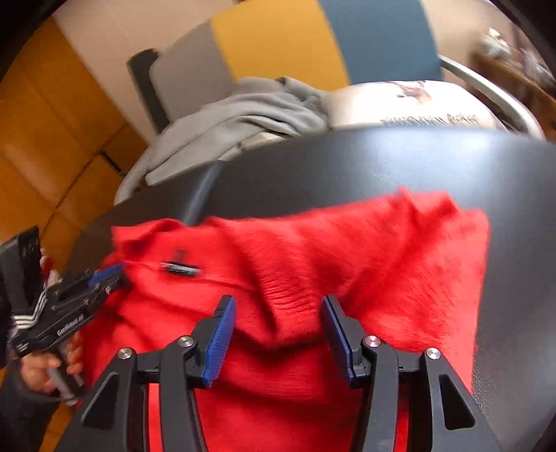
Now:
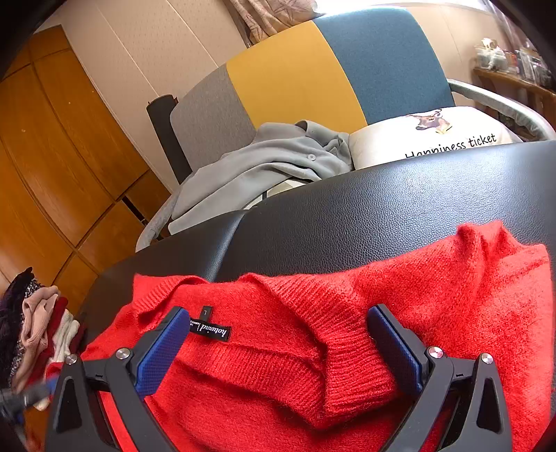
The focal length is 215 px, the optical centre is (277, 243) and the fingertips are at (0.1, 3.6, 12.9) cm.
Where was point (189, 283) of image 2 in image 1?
[167, 230]
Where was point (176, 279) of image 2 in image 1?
[152, 222]
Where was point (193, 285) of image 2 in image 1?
[170, 232]
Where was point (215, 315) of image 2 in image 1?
[187, 257]
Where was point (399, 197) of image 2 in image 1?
[367, 160]
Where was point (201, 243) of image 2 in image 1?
[178, 191]
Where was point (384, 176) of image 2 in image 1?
[356, 140]
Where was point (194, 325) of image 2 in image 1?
[170, 266]
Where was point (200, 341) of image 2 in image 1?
[173, 279]
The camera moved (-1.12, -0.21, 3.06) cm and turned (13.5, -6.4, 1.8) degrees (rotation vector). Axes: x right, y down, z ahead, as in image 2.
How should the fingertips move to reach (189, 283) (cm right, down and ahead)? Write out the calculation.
Match in image 1: (167, 230)
Lens distortion: small
With the camera's turn undone = (167, 230) rotated by (-13.5, 6.4, -1.8) degrees = (195, 284)
Parallax in x = 195 − 189 = 6 px, too small to triangulate
Depth ≈ 19.2 cm
Right of the camera ≈ -8.5 cm
Down from the camera ≈ 3.8 cm
Offset = (right, down, depth) − fingertips = (-8.5, 3.8, 19.2) − (0.1, 3.6, 12.9) = (-8.6, 0.2, 6.3) cm
Is that point where the fingertips would close? no
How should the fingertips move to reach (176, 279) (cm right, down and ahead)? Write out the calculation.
Match in image 1: (152, 222)
Lens distortion: too large to triangulate
Depth ≈ 18.7 cm
Right of the camera ≈ -9.7 cm
Down from the camera ≈ 3.4 cm
Offset = (right, down, depth) − fingertips = (-9.7, 3.4, 18.7) − (0.1, 3.6, 12.9) = (-9.8, -0.2, 5.8) cm
Is that point where the fingertips would close? no
